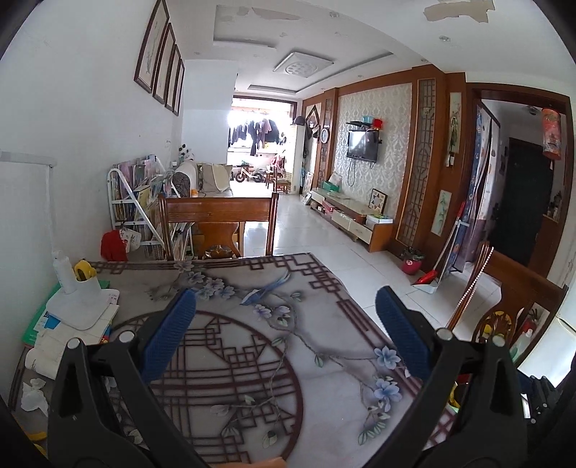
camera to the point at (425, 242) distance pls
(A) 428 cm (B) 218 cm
B
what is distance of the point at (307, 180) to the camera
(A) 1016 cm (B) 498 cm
B
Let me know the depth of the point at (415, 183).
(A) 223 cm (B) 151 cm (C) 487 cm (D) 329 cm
A
